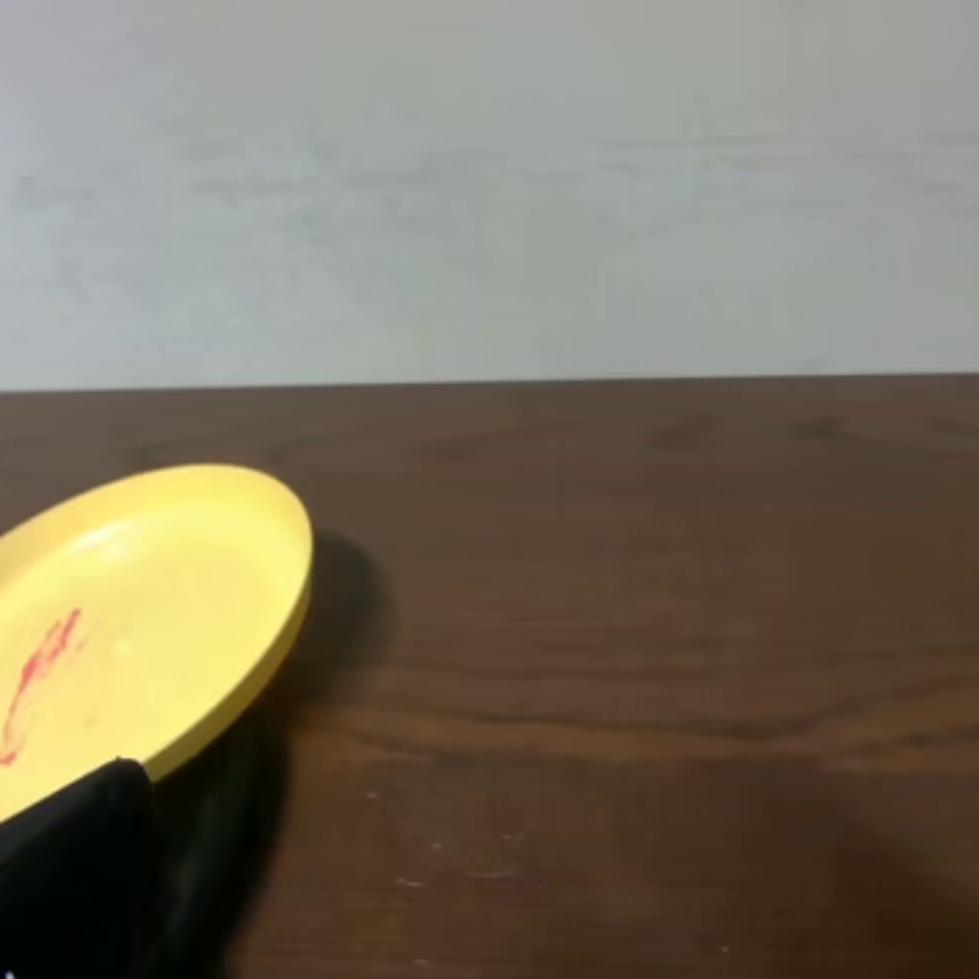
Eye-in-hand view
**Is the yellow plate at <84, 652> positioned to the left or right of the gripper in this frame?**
Left.

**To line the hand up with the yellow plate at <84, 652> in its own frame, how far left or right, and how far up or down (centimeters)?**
20.0 cm to the left, 13.6 cm down.

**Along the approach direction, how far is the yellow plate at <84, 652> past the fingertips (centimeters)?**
22.6 cm.

